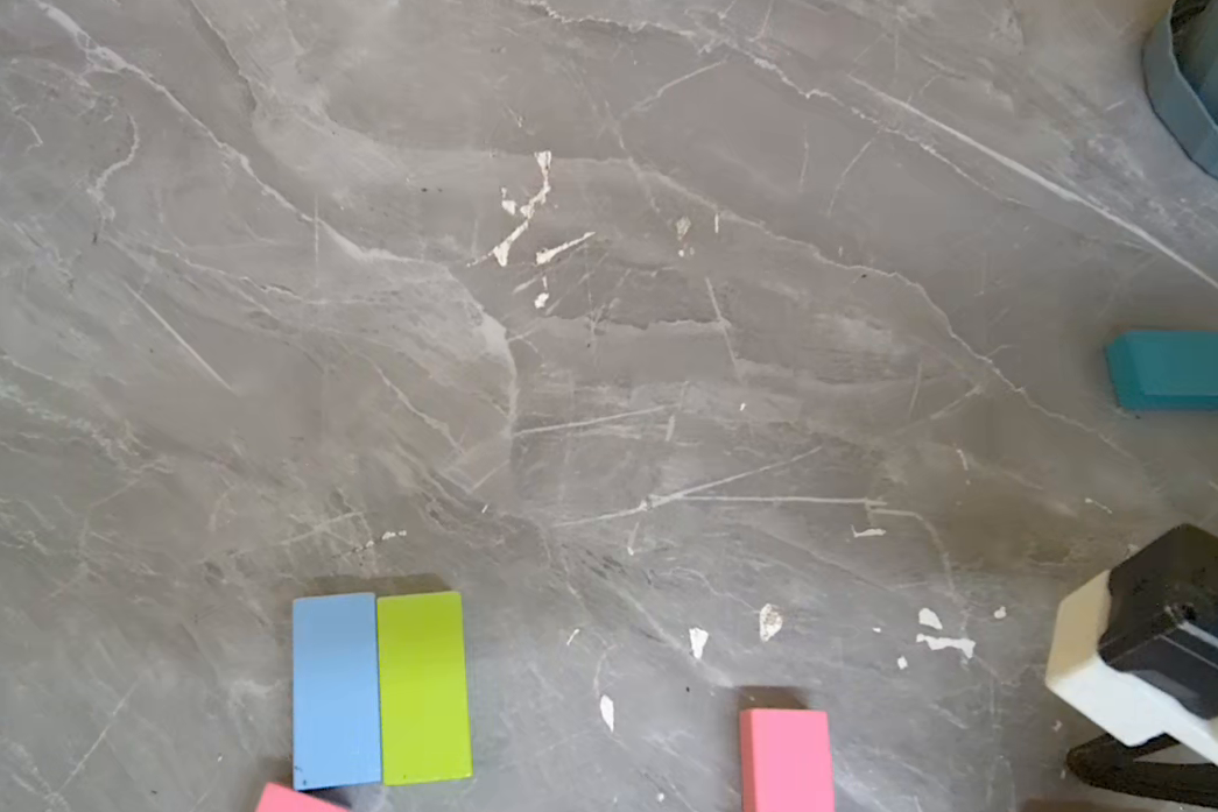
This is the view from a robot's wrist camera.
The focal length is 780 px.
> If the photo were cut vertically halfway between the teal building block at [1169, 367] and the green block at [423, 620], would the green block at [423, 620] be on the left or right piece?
left
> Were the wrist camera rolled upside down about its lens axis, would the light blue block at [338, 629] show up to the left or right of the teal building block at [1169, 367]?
right
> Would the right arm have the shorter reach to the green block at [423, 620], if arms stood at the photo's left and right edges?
no
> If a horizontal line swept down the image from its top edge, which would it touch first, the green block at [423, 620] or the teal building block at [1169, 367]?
the teal building block
